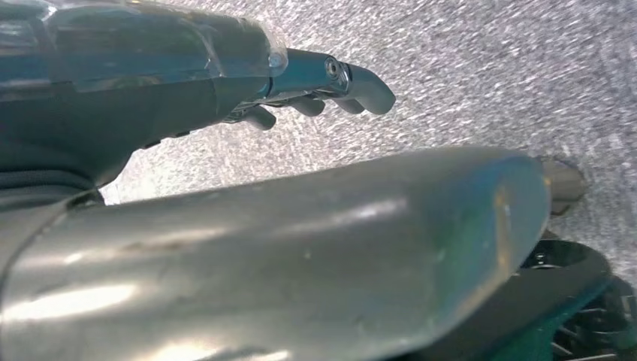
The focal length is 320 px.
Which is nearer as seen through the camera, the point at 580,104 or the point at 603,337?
the point at 603,337

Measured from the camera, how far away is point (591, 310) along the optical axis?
0.486 feet

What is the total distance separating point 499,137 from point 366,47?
26.8 cm

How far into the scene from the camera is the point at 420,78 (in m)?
0.53

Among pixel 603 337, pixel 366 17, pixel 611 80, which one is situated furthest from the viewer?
pixel 366 17

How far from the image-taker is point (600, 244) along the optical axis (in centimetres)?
44.1

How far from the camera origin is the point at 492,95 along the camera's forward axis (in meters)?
0.48

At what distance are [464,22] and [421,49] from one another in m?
0.07

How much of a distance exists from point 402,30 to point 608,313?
0.50m

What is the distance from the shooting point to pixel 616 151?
416 millimetres

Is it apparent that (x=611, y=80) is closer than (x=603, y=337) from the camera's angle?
No

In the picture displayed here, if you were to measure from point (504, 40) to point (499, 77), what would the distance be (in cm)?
5.1

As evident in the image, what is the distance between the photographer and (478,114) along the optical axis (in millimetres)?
493

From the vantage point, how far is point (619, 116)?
1.342ft

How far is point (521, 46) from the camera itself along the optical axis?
0.45m

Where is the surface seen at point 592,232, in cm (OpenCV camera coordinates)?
(37.7, 6.7, 44.3)

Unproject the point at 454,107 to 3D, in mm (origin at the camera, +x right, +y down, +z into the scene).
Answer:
(213, -119, 510)

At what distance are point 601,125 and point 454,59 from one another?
214 millimetres

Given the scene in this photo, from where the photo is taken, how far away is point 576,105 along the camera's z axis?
0.43 metres

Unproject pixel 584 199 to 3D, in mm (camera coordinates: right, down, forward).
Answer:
(365, 22, 440)

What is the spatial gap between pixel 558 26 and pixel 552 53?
3.3 centimetres

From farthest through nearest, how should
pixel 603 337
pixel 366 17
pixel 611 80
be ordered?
pixel 366 17 → pixel 611 80 → pixel 603 337
